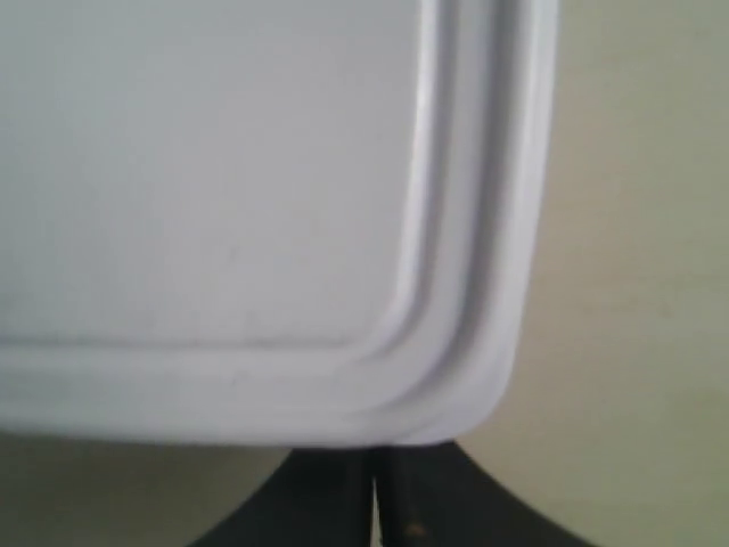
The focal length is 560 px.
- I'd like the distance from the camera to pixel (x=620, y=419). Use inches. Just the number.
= 5.5
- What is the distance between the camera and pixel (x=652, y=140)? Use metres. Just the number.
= 0.137
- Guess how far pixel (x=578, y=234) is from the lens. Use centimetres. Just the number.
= 14.3
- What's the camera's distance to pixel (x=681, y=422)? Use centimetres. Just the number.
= 13.9
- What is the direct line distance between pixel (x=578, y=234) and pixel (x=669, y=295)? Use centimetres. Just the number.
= 2.6
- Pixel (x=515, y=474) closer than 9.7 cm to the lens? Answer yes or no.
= No
